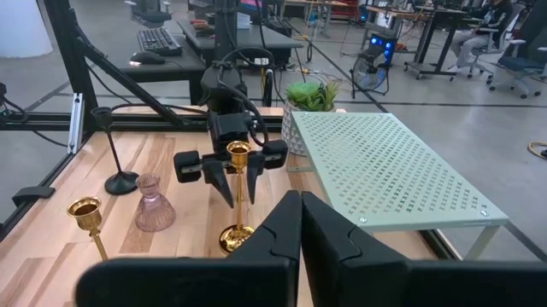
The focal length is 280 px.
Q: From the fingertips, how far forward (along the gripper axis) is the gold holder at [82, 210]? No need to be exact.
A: 7 in
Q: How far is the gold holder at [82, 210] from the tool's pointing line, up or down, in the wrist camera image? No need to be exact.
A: 4 in down
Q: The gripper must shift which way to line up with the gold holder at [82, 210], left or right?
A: Left
